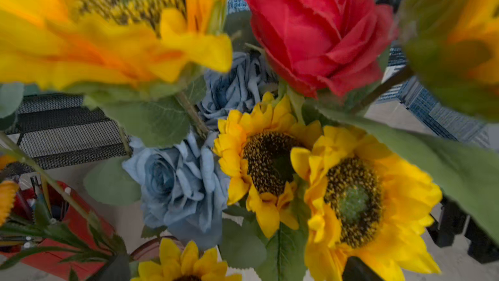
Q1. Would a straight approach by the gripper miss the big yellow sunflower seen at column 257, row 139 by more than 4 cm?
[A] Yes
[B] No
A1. B

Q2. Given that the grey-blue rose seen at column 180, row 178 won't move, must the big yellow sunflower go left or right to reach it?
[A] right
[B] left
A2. B

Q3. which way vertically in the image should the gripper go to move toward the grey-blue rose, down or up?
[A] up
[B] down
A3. A

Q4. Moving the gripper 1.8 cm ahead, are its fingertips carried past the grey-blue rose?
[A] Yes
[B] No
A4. B

